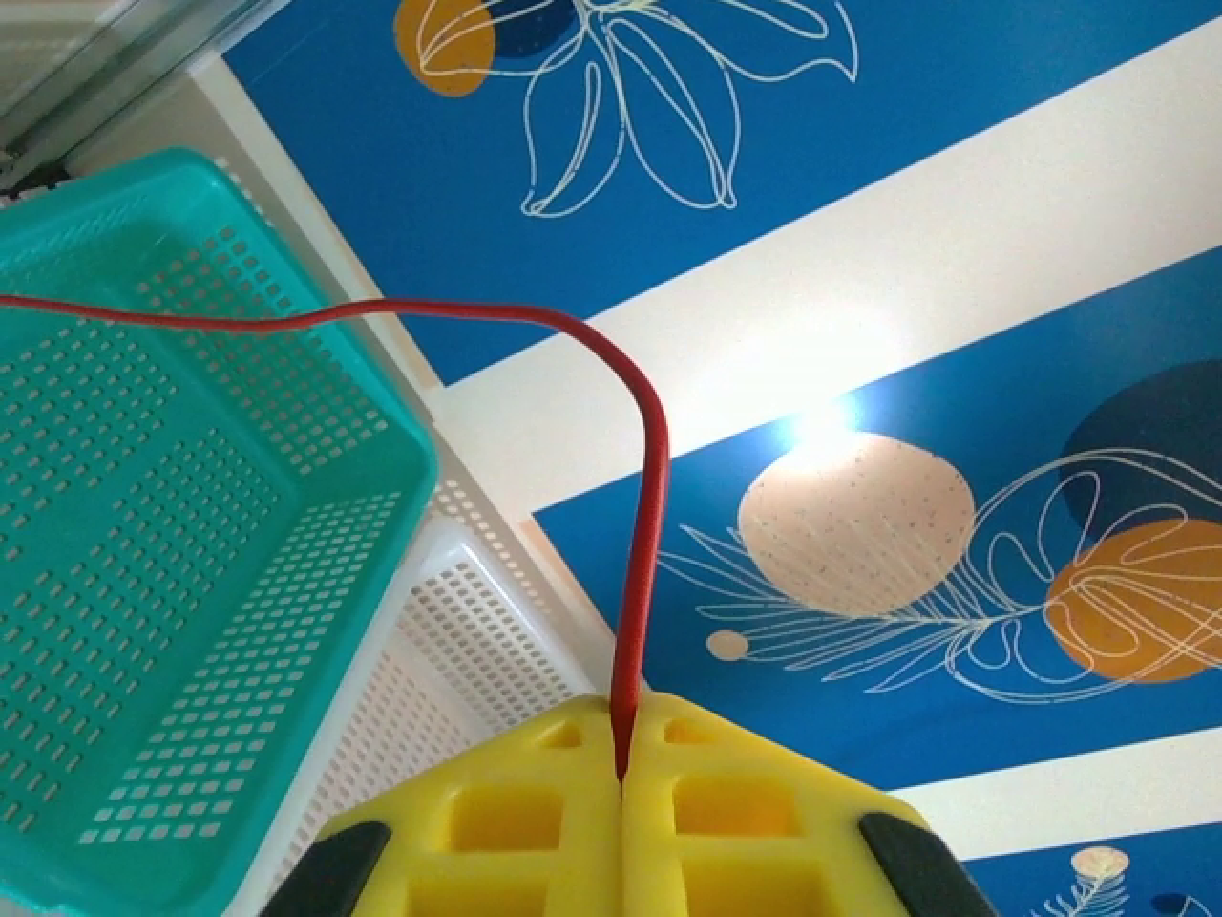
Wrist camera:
In the picture, is the teal basket at (x=214, y=495) further left or further right than the circle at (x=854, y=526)?
left

For grasp planning: is the width of the circle less than 40 cm?
yes

